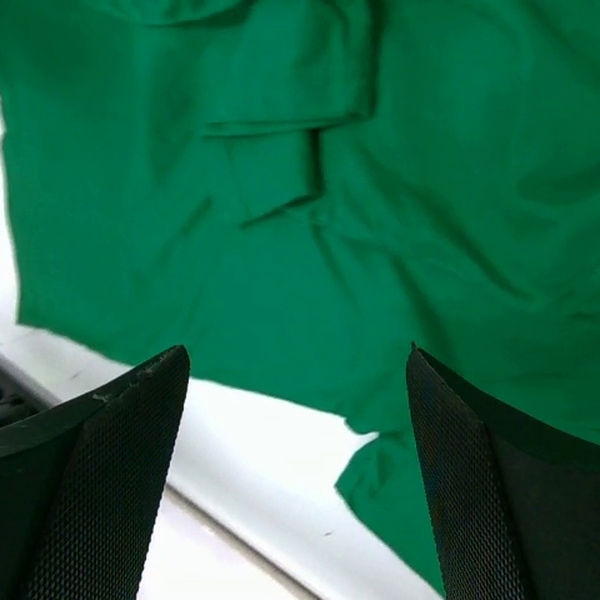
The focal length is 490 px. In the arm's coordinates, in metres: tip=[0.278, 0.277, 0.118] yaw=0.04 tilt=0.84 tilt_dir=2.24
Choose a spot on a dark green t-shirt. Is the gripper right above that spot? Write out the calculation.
Dark green t-shirt: at (285, 188)
Where the gripper would land: (419, 298)
Gap right in the picture ≈ -0.067 m
Gap up in the picture ≈ 0.051 m
Picture right, in the arm's axes = (cos(yaw), sin(yaw)) = (cos(0.04), sin(0.04)) = (0.999, 0.040)
Picture up, in the arm's axes = (-sin(yaw), cos(yaw)) = (-0.040, 0.999)
Move = gap right * picture right + gap up * picture up = -0.067 * (0.999, 0.040) + 0.051 * (-0.040, 0.999) = (-0.069, 0.048) m
Target = tip + move = (0.278, 0.277) + (-0.069, 0.048) = (0.209, 0.325) m
Length of the move = sqrt((-0.069)^2 + 0.048^2) = 0.084 m
Lined up (within 0.02 m)? 0.084 >= 0.02, so no
